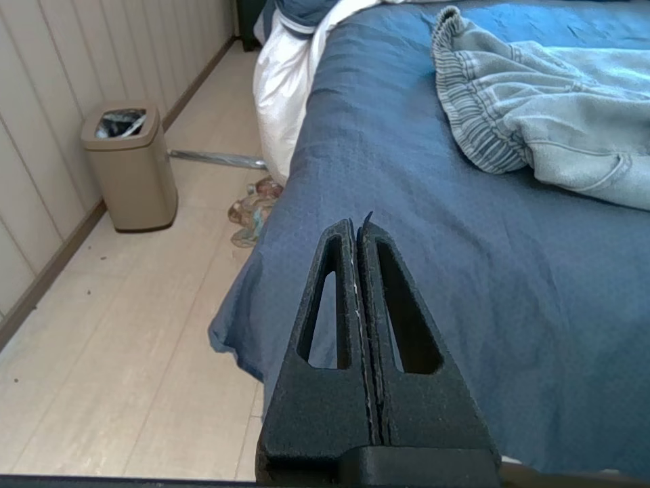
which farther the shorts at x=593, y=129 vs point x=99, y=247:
Point x=99, y=247
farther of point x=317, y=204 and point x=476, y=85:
Point x=476, y=85
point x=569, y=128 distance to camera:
45.3 cm
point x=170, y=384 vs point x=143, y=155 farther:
Point x=143, y=155
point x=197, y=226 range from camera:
137.4 cm
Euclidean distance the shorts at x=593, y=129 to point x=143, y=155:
108.3 cm
